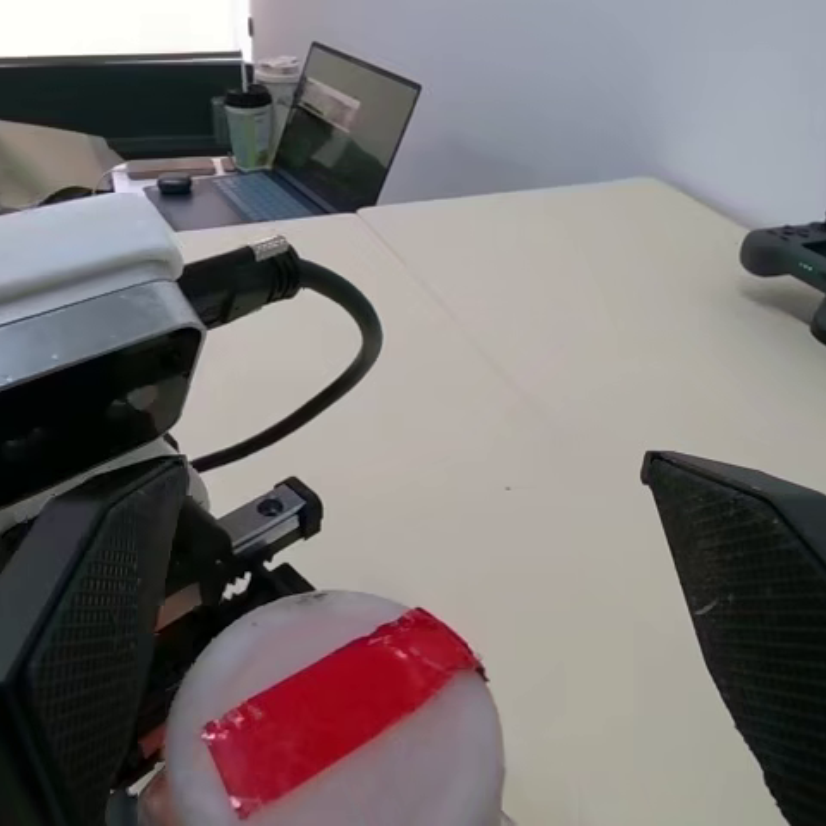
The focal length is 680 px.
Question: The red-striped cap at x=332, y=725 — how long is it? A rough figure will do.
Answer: ~4 cm.

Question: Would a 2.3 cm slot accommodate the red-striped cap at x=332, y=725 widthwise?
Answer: Yes.

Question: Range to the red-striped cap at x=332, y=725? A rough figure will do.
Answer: ~9 cm.

